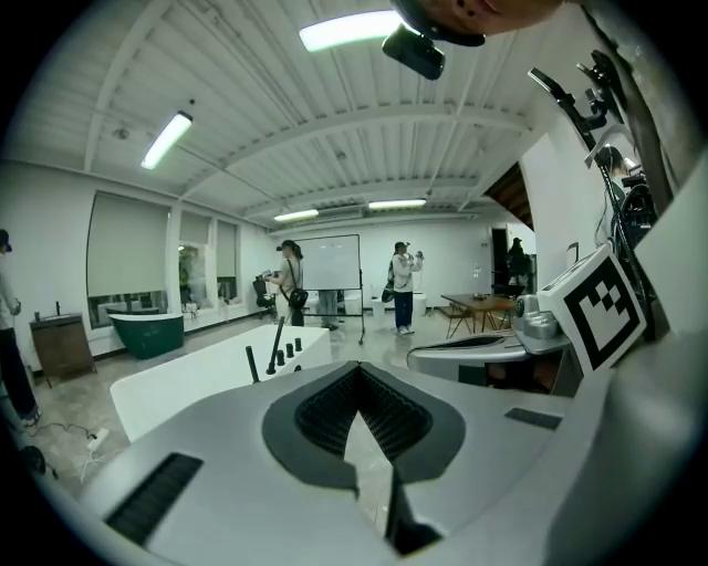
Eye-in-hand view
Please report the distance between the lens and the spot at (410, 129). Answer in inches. It's roughly 64.5 in from the lens.
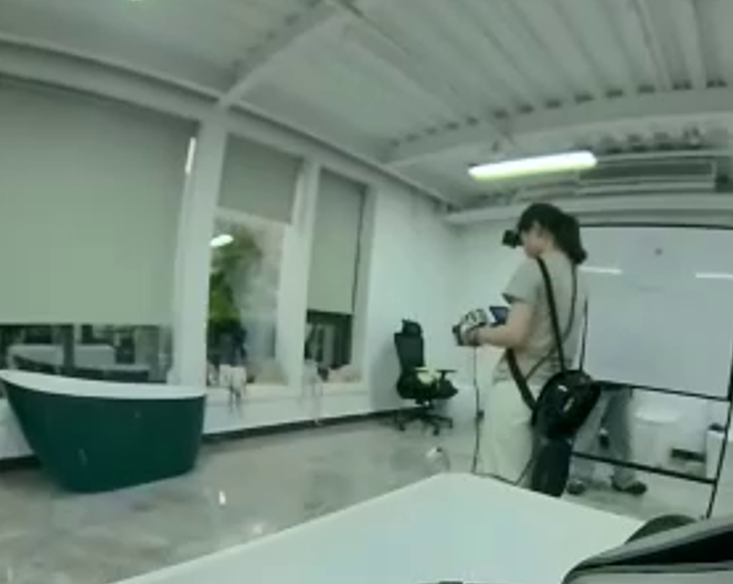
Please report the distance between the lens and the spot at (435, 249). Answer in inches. It's roughly 194.6 in from the lens.
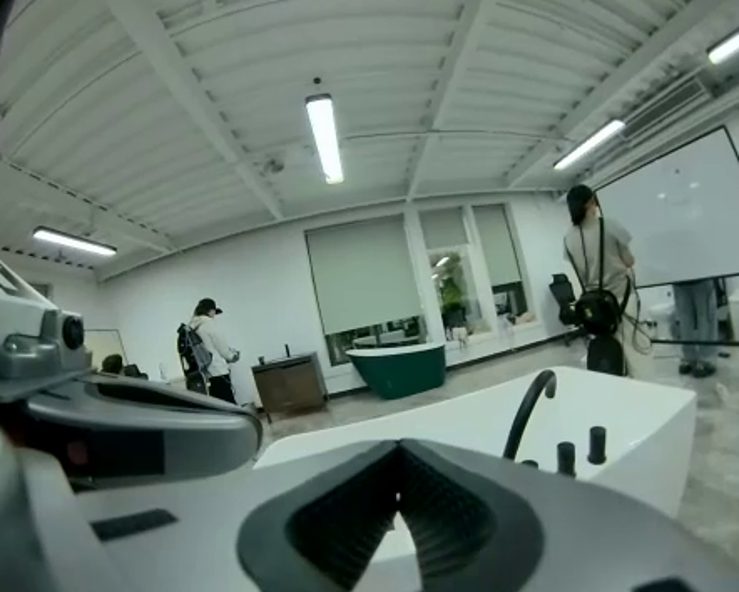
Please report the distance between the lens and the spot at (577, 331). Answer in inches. It's roughly 132.2 in from the lens.
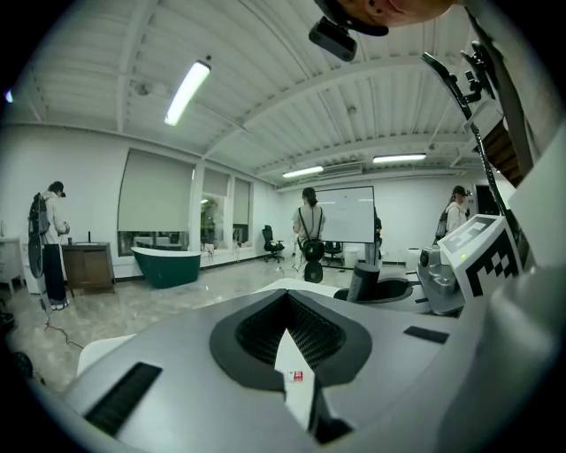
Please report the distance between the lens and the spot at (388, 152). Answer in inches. It's roughly 100.0 in from the lens.
